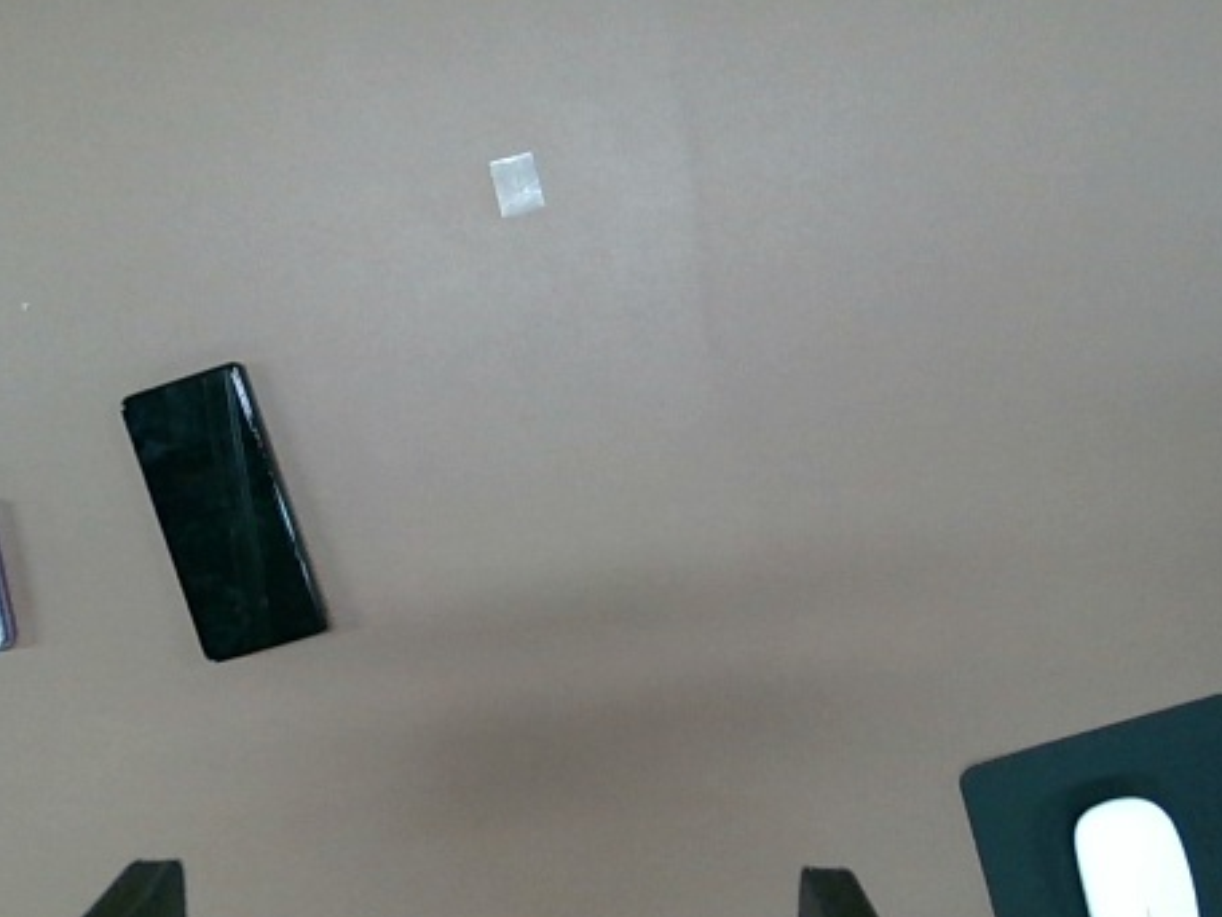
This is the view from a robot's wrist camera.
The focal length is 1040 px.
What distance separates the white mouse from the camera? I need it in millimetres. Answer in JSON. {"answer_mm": 575}
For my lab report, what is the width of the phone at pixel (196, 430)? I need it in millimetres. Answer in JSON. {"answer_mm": 73}
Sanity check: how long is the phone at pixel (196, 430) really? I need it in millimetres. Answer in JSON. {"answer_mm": 157}
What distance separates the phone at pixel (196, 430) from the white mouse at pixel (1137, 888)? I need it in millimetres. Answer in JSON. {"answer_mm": 580}
